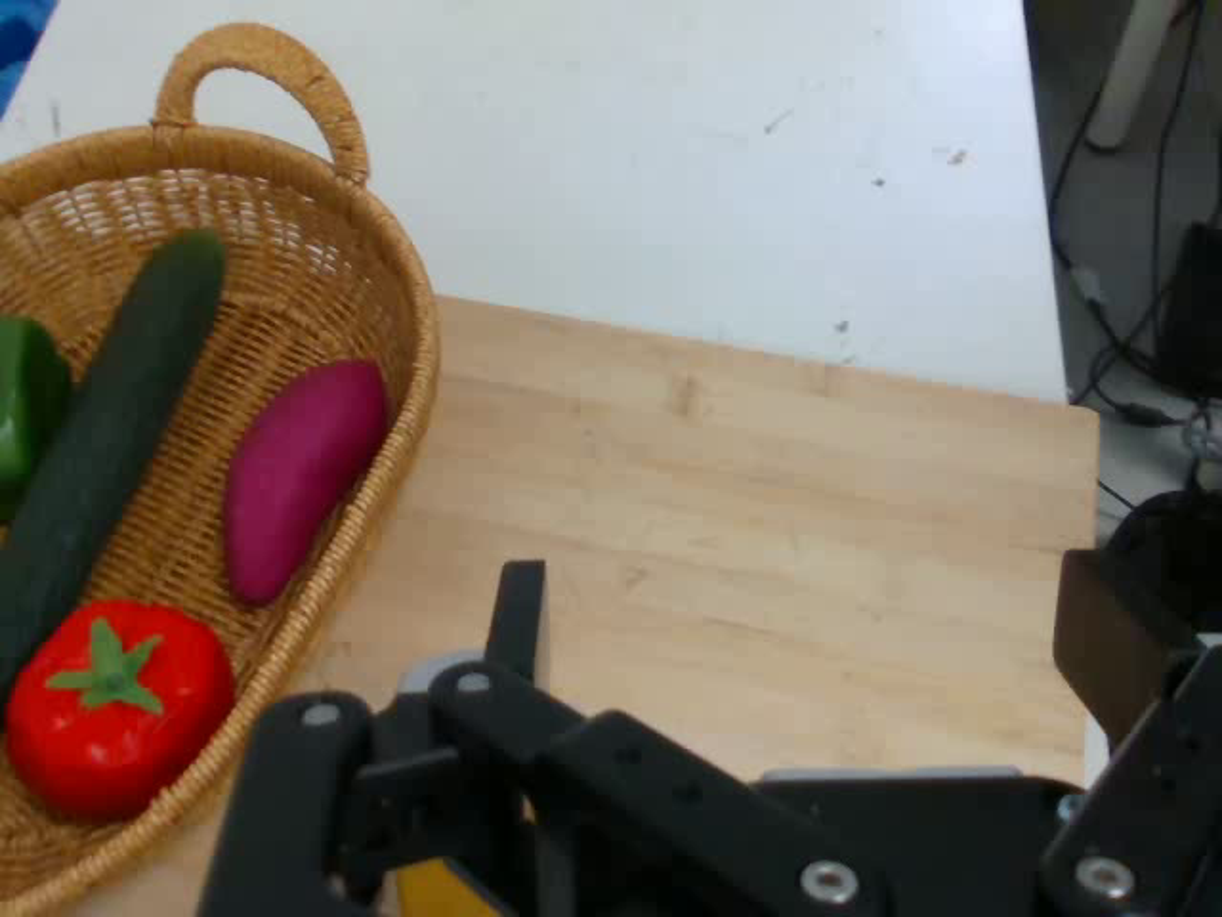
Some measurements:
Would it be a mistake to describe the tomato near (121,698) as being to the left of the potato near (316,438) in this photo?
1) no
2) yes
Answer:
1
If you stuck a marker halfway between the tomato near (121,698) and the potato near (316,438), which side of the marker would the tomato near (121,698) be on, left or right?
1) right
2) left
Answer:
2
